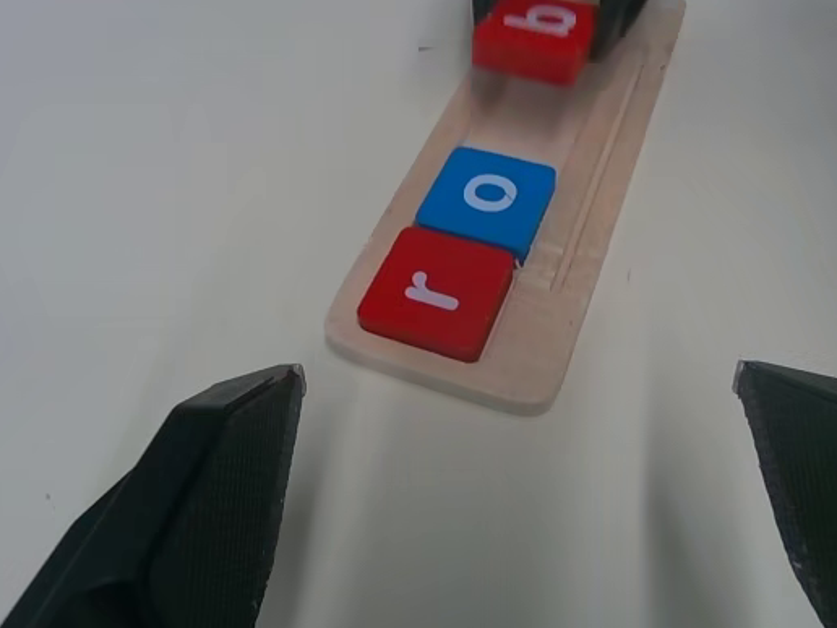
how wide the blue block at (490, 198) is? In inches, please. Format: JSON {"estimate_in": 1.1}
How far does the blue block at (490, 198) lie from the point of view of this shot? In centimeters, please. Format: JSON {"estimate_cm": 15.1}
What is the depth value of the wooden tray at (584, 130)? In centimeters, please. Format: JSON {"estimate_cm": 16.9}
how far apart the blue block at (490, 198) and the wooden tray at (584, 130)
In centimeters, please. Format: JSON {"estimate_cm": 3.9}
